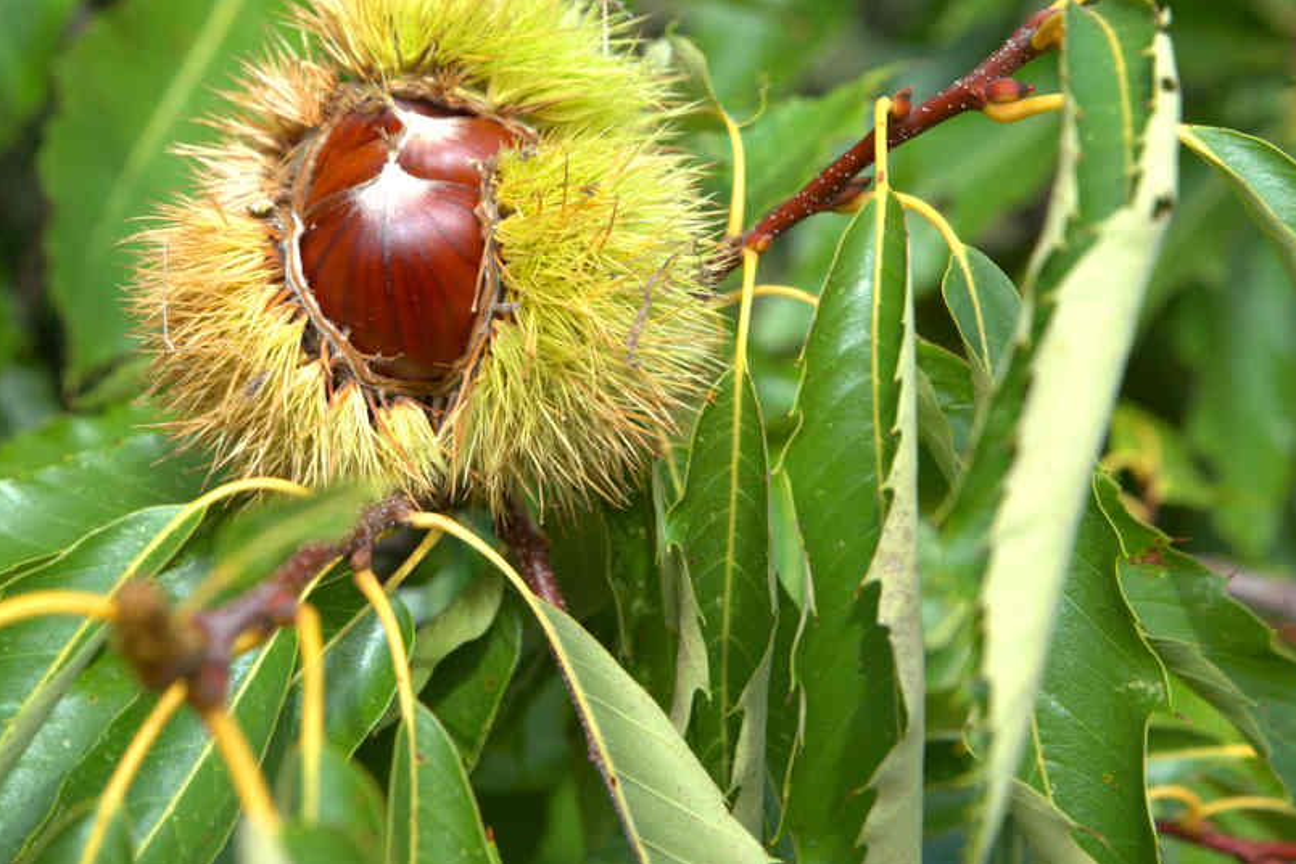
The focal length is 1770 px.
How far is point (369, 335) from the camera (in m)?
0.193
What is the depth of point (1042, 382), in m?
0.140
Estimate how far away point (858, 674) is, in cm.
16.6
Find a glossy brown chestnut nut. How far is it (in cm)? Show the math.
Position in the image: (401, 237)
Opposite edges: (393, 383), (404, 100)
Size in the image = √((404 - 393)² + (383 - 100)²) = 283 px
True size ≈ 3.1 cm
Depth = focal length · true size / size in the image = 1770 · 3.1 / 283 = 19.4 cm
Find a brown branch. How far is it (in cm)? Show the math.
Position in the image: (897, 132)
Opposite edges: (709, 275), (1052, 28)
Size in the image = √((1052 - 709)² + (275 - 28)²) = 423 px
True size ≈ 4.4 cm
Depth = focal length · true size / size in the image = 1770 · 4.4 / 423 = 18.4 cm
